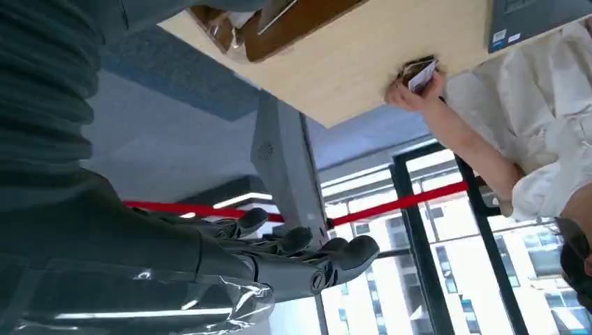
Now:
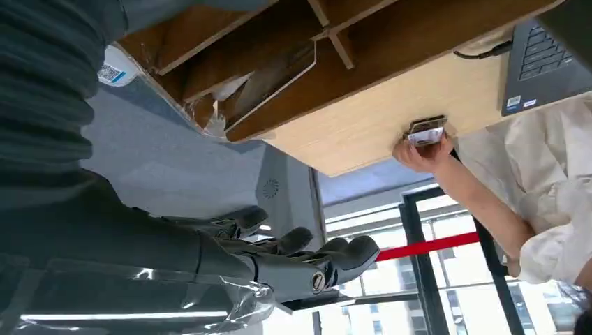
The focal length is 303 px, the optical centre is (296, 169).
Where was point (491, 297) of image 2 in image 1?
[478, 248]
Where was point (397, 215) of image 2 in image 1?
[388, 176]
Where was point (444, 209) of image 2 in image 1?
[432, 168]
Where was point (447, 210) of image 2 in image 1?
[435, 169]
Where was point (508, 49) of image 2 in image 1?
out of view
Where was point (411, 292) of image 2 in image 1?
[403, 248]
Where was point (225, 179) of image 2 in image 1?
[218, 149]
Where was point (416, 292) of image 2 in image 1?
[408, 247]
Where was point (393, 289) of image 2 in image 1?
[386, 248]
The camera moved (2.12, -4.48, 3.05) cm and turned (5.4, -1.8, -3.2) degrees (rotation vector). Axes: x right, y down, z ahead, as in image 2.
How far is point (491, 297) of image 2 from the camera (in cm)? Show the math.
Same point in image 1: (478, 248)
Lens distortion: small
Without the rotation = (478, 248) rotated by (-5.4, 1.8, 3.2) degrees = (492, 292)
Disparity in y = 292 - 297 = -5 px, too small to triangulate
Depth ≈ 285.2 cm
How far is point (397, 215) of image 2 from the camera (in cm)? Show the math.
Same point in image 1: (388, 176)
Lens distortion: small
Without the rotation = (388, 176) rotated by (-5.4, 1.8, 3.2) degrees = (398, 210)
Disparity in y = 210 - 215 = -5 px, too small to triangulate
Depth ≈ 369.6 cm
